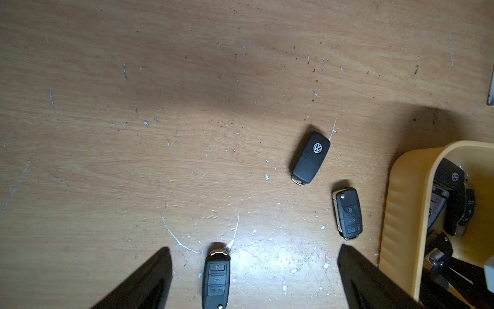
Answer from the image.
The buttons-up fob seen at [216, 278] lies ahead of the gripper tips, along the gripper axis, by 65 mm.
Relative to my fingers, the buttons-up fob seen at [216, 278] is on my left.
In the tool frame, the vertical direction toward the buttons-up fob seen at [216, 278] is down.
